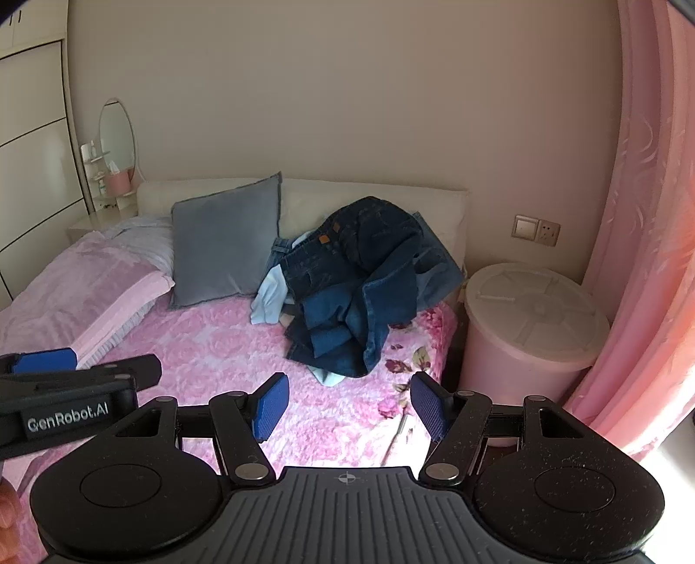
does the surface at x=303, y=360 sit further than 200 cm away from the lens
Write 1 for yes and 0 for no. 0
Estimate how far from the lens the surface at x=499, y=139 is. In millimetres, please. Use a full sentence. Measured from the camera, the surface at x=499, y=139 is 836 mm away.
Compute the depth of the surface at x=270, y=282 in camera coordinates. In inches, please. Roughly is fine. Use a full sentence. Looking through the camera, the surface at x=270, y=282 is about 36 in away.
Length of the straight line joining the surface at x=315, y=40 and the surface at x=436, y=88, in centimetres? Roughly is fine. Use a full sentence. As the crow flies, the surface at x=315, y=40 to the surface at x=436, y=88 is 44 cm.
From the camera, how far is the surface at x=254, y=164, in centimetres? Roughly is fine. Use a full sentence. In camera coordinates, the surface at x=254, y=164 has a depth of 114 cm.
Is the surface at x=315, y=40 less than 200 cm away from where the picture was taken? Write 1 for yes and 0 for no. 1
